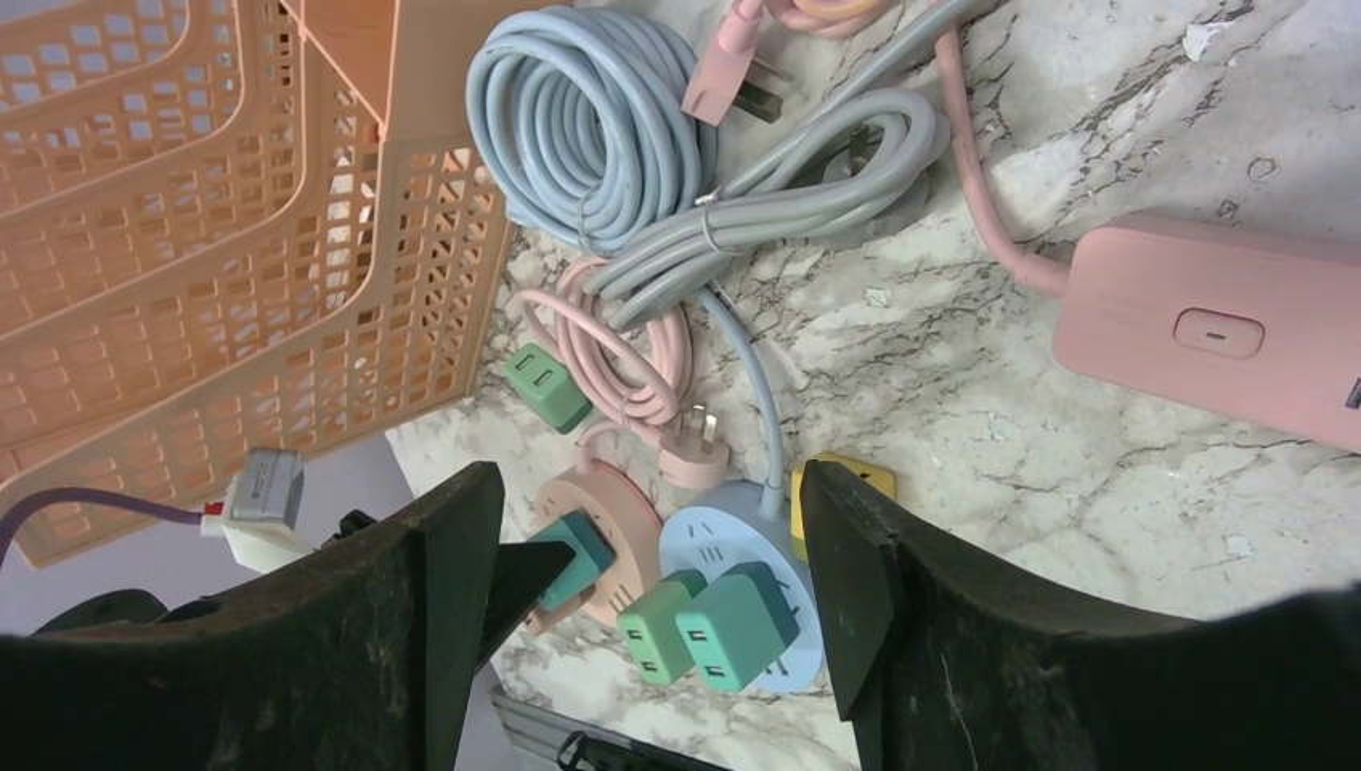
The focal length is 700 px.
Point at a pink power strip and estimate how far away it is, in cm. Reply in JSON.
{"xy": [1218, 328], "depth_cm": 17.5}
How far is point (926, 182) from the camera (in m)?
0.229
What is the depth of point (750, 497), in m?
0.346
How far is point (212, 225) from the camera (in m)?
0.473
